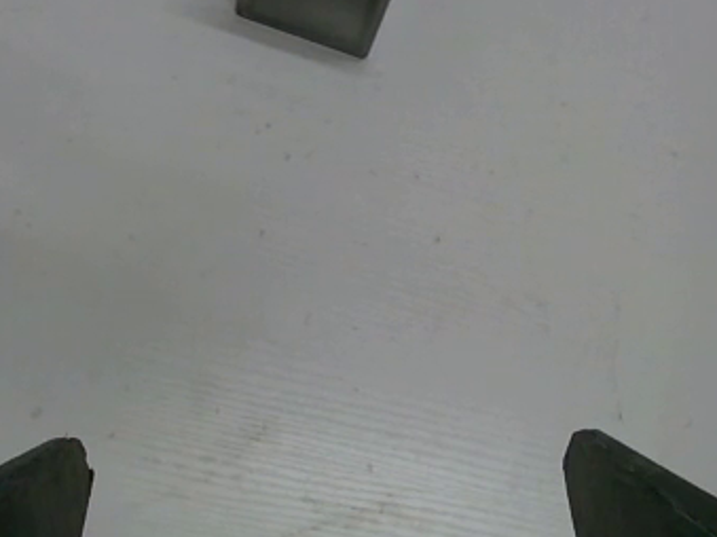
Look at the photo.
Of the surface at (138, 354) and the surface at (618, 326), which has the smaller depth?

The nearer one is the surface at (138, 354).

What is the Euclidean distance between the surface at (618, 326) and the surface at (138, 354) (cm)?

roughly 23.6 cm

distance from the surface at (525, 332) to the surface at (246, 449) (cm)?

Just about 14.8 cm.

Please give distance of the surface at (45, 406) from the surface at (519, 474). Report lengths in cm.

It's about 21.2 cm.

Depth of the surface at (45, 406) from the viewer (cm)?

I'd say 34.7 cm.

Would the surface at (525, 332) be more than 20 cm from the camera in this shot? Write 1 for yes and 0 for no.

1

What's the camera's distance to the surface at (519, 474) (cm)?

Somewhere near 38.1 cm.

